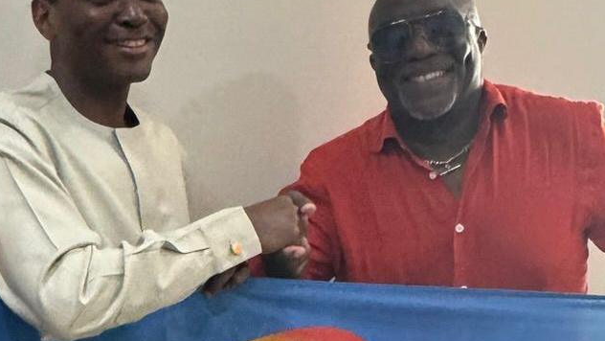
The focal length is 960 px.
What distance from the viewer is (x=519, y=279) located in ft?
5.67

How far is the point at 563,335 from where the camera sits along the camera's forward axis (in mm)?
1591

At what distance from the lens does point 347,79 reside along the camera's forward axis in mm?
2017

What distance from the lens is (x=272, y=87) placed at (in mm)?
1950

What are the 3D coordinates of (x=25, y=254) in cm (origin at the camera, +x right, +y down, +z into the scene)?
(-36, 11, 121)

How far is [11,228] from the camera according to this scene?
1.22m

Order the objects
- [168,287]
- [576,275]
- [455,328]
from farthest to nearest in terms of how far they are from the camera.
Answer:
1. [576,275]
2. [455,328]
3. [168,287]

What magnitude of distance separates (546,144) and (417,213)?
0.27m

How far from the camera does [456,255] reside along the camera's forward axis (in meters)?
1.68

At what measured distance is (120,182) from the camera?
143 cm

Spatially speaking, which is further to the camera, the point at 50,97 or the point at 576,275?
the point at 576,275

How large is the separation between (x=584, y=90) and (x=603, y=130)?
1.53 feet

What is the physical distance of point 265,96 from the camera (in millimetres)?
1946

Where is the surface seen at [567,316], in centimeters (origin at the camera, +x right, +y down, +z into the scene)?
(41, 23, 159)

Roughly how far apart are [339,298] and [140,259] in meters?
0.37

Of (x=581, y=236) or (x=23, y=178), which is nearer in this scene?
(x=23, y=178)

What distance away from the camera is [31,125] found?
1325 millimetres

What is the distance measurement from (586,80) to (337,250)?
2.79 ft

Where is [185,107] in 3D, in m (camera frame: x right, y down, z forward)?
(-0.23, -0.12, 1.87)

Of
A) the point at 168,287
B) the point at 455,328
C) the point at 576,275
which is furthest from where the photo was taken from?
the point at 576,275

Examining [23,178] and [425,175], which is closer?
[23,178]

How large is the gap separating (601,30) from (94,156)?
132 cm

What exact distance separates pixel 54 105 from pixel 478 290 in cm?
71
